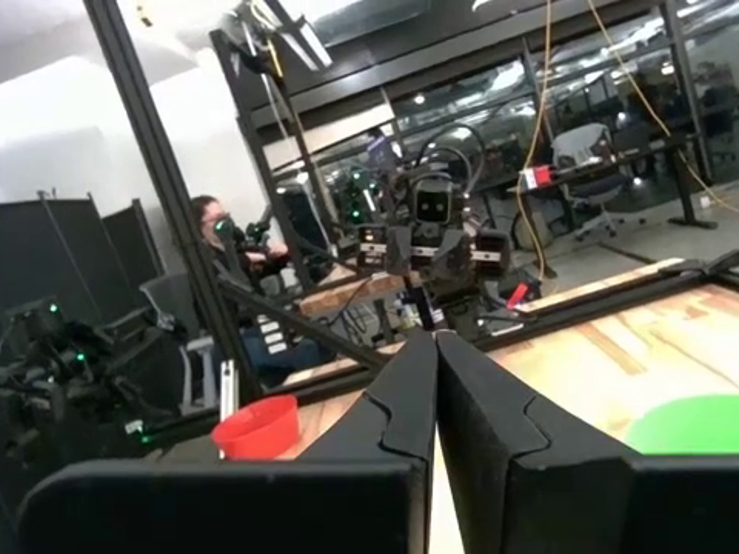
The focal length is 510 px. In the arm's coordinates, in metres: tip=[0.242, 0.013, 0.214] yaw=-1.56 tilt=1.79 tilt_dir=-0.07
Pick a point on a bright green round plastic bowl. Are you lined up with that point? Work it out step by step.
Bright green round plastic bowl: at (716, 423)
Spot straight below the gripper: below the image
Error right in the image ≈ 0.176 m
Error up in the image ≈ 0.257 m
Image right, in the arm's axes = (cos(yaw), sin(yaw)) = (cos(-1.56), sin(-1.56)) = (0.011, -1.000)
Image up, in the arm's axes = (-sin(yaw), cos(yaw)) = (1.000, 0.011)
Move = error right · image right + error up · image up = 0.176 · (0.011, -1.000) + 0.257 · (1.000, 0.011) = (0.259, -0.173) m
Target = tip + move = (0.242, 0.013) + (0.259, -0.173) = (0.501, -0.160) m
Distance to move = √(0.259² + (-0.173)²) = 0.311 m
Lined up (within 0.02 m)? 0.311 ≥ 0.02, so no
